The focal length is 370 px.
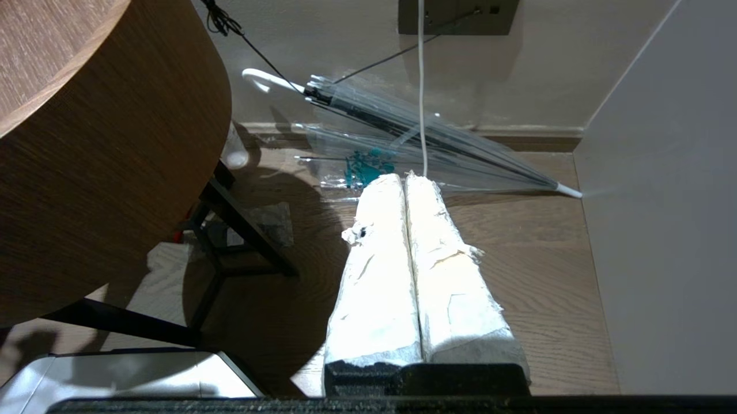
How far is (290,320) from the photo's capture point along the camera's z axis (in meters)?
0.722

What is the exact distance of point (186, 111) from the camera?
307mm

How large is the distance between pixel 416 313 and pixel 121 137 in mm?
263

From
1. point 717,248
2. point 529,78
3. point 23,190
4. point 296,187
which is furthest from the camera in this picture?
point 296,187

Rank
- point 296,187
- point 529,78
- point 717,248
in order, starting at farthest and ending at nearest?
point 296,187 → point 529,78 → point 717,248

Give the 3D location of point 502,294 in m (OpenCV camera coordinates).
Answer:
(0.261, 0.170, 0.713)

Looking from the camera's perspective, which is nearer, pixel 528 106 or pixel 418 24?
pixel 418 24

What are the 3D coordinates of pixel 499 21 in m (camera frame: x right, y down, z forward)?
(0.197, -0.278, 0.552)

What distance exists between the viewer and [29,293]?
10.65 inches

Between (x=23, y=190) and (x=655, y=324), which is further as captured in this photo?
(x=655, y=324)

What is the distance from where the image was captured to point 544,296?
702 millimetres

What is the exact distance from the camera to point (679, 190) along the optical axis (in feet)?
1.616

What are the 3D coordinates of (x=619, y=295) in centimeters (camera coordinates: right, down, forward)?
(43.6, 15.5, 63.2)

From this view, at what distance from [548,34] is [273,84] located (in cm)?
47.4

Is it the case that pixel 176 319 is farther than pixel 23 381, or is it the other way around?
pixel 176 319

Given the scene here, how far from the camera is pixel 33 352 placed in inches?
28.54

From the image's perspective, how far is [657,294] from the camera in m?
0.531

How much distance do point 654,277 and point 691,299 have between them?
7.3 centimetres

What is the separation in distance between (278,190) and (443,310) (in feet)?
2.596

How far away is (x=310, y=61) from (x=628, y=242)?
62.5 cm

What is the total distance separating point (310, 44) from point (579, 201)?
62.1cm

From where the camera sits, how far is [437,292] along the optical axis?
7.8cm

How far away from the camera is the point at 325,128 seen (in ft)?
2.430
